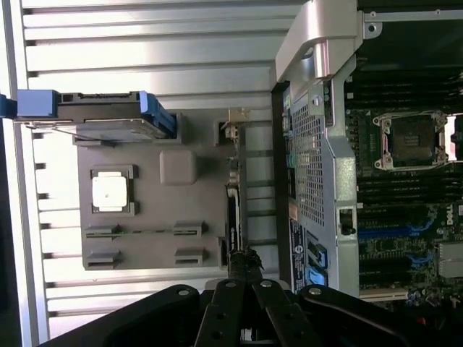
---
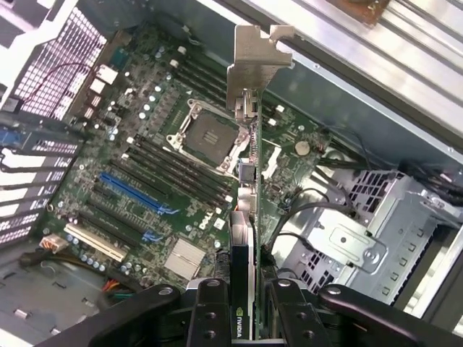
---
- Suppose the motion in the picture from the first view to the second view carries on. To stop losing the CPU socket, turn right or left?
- Left.
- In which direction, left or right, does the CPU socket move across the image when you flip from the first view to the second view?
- Left.
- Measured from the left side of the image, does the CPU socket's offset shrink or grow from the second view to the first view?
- Grow.
